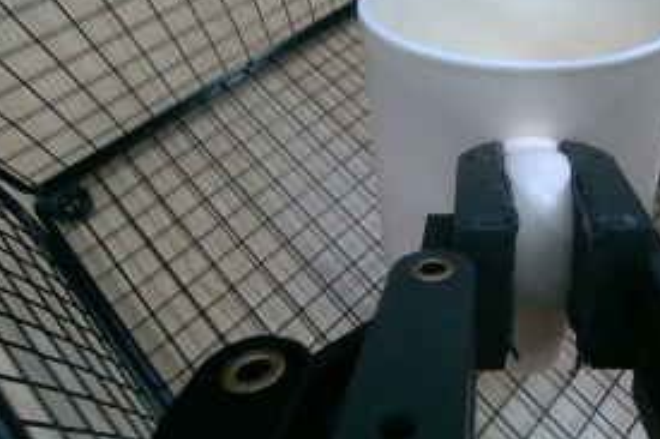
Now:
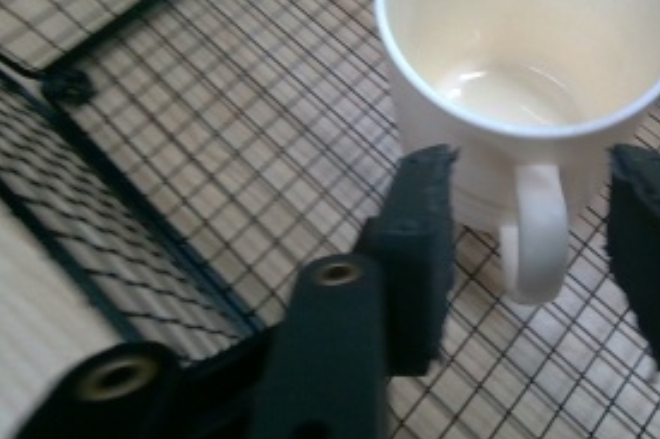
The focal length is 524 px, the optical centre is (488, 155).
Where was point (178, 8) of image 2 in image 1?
[191, 128]
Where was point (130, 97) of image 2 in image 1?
[129, 219]
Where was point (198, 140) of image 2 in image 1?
[193, 269]
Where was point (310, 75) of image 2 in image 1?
[317, 205]
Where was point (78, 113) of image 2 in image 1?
[72, 234]
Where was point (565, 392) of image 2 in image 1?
out of view
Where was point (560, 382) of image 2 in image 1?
out of view
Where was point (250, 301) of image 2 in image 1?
out of view
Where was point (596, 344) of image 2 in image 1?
out of view
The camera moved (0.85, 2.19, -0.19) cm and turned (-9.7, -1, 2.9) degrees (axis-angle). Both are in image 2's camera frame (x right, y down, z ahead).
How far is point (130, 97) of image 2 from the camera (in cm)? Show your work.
Match in image 1: (129, 219)
Lens distortion: small
Without the rotation = (129, 219) rotated by (9.7, 1, -2.9) degrees = (147, 147)
Parallax in y = 147 - 97 = 50 px
Pixels from centre = 147 - 155 = -8 px
Depth = (focal length * move down - pixels from centre * move ahead) / parallax = (524 * 2.19 - (-8) * (-0.19)) / 50 = (1147.56 - 1.52) / 50 = 1146.04 / 50 = 22.9 cm
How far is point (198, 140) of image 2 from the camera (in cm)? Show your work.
Match in image 1: (193, 269)
Lens distortion: small
Without the rotation = (193, 269) rotated by (9.7, 1, -2.9) degrees = (216, 192)
Parallax in y = 192 - 140 = 52 px
Pixels from centre = 192 - 155 = 37 px
Depth = (focal length * move down - pixels from centre * move ahead) / parallax = (524 * 2.19 - 37 * (-0.19)) / 52 = (1147.56 - (-7.03)) / 52 = 1154.59 / 52 = 22.2 cm
